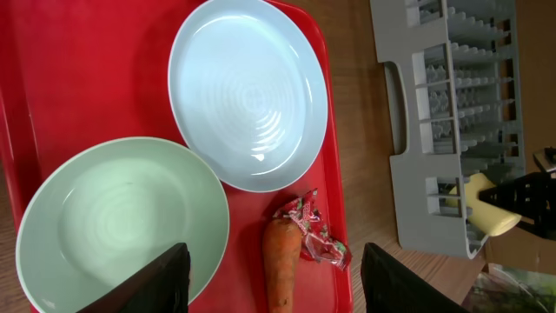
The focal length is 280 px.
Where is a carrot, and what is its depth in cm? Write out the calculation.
Location: (282, 236)
Edge pixels: (264, 264), (295, 267)
Size in pixels = √((295 − 264)² + (267 − 264)²) = 31 px
True size ≈ 3.0 cm
Depth = focal length × true size ÷ size in pixels = 280 × 3.0 ÷ 31 = 27.1 cm
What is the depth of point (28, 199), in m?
0.17
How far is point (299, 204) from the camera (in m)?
0.31
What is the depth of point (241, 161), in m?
0.27
